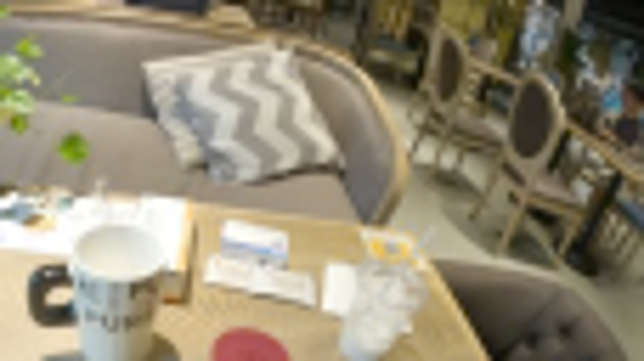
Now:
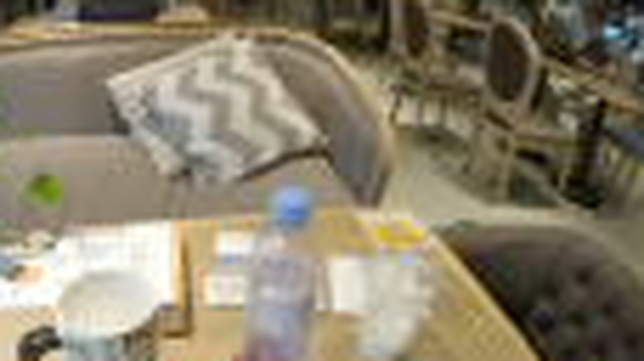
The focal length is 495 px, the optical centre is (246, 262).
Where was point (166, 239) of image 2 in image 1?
[180, 214]
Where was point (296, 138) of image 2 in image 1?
[315, 152]
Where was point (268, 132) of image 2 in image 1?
[289, 142]
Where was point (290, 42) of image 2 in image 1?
[327, 61]
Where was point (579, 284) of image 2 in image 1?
[560, 337]
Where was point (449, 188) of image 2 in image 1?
[453, 231]
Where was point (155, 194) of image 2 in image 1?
[172, 179]
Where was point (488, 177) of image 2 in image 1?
[493, 228]
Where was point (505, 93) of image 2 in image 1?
[525, 149]
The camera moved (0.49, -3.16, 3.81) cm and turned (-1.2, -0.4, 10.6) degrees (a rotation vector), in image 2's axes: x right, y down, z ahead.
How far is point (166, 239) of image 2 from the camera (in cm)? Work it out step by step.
In image 1: (180, 214)
Lens distortion: small
With the camera's turn undone = (180, 214) rotated by (1.2, 0.4, -10.6) degrees = (175, 216)
Parallax in y = 216 - 239 = -23 px
Pixels from centre = 216 - 262 = -46 px
Depth = (focal length × move down - pixels from centre × move ahead) / parallax = (495 × (-3.16) - (-46) × 3.81) / (-23) = (-1564.2 - (-175.26)) / (-23) = -1388.94 / (-23) = 60.4 cm
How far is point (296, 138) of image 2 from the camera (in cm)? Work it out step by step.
In image 1: (315, 152)
Lens distortion: small
With the camera's turn undone = (315, 152) rotated by (1.2, 0.4, -10.6) degrees = (296, 130)
Parallax in y = 130 - 138 = -8 px, too small to triangulate
Depth by eye ≈ 137.0 cm
